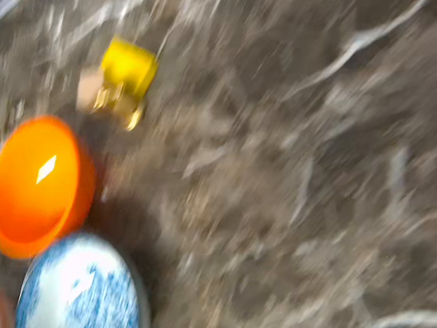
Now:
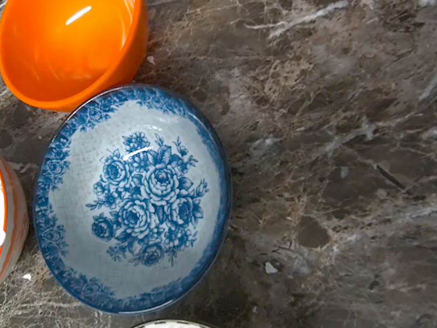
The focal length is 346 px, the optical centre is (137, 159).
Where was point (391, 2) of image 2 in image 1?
[262, 146]
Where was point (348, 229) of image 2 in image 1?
out of view
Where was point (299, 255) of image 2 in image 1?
out of view
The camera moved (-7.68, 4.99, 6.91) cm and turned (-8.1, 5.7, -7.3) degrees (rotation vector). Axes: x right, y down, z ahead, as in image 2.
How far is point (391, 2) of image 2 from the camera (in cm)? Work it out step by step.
In image 1: (262, 146)
Lens distortion: small, but non-square pixels can throw off triangulation
Depth by eye ≈ 20.4 cm
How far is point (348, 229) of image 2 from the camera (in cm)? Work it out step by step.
In image 1: out of view, so can't triangulate
Depth by eye ≈ 19.1 cm
